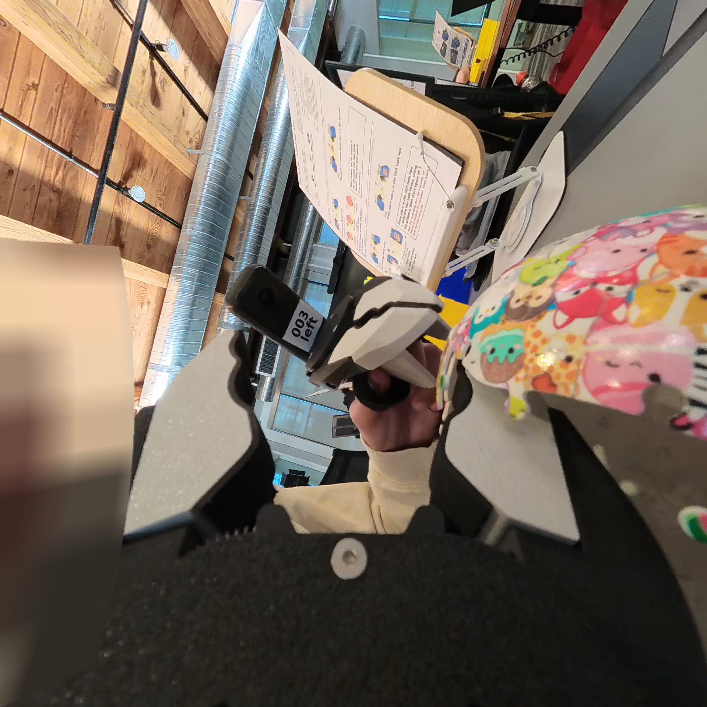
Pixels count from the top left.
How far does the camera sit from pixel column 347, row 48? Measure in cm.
459.8cm
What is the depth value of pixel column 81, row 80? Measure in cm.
208.3cm
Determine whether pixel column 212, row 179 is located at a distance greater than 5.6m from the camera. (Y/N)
N
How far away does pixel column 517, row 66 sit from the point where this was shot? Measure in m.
3.730m
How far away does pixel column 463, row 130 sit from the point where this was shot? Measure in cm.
32.9cm
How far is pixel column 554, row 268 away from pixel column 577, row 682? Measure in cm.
8.2cm
